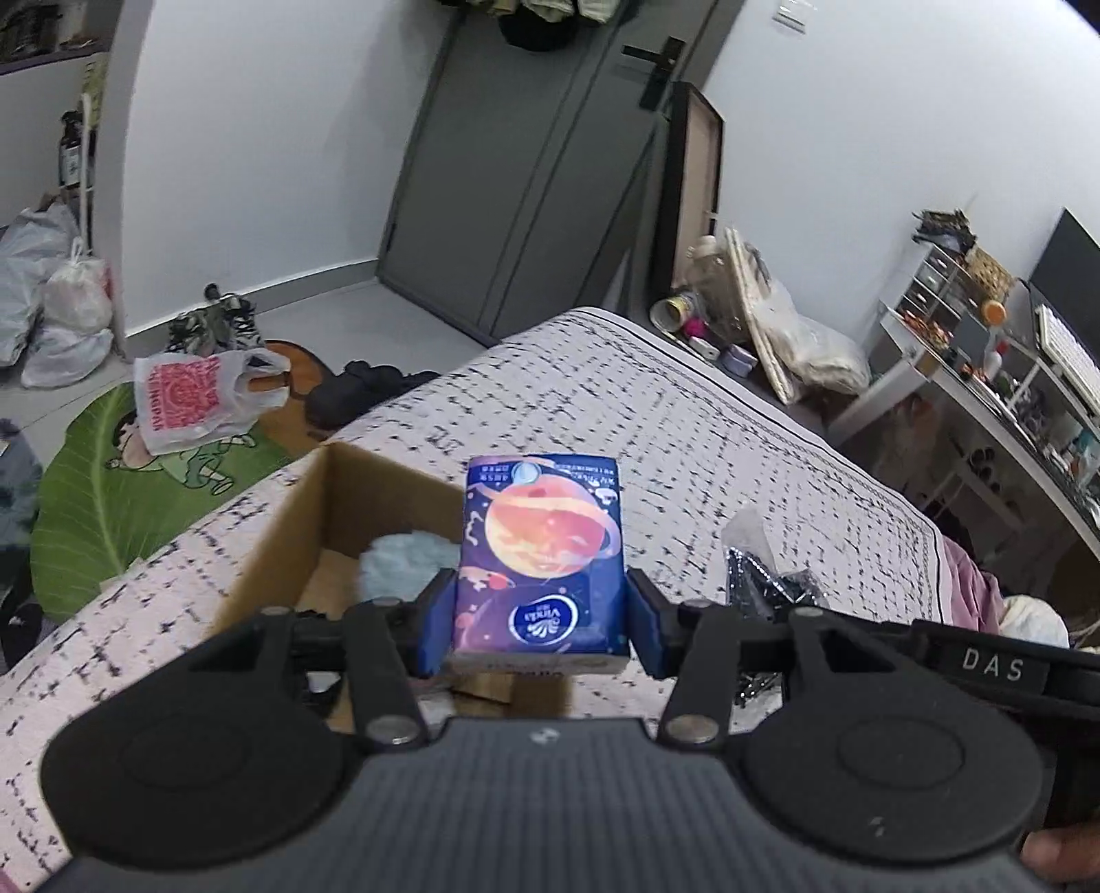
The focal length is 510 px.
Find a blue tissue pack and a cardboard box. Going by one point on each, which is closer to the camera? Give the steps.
Blue tissue pack: at (540, 602), depth ≈ 14.0 cm
Cardboard box: at (353, 497), depth ≈ 28.7 cm
Compare the depths: 14.0 < 28.7
Answer: blue tissue pack
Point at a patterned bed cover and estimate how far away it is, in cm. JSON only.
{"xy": [586, 382], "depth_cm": 59.3}
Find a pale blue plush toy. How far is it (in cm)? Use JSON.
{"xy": [399, 565], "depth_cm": 24.8}
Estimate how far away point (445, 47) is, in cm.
114.4
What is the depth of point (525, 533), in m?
0.153
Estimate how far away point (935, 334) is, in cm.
78.7
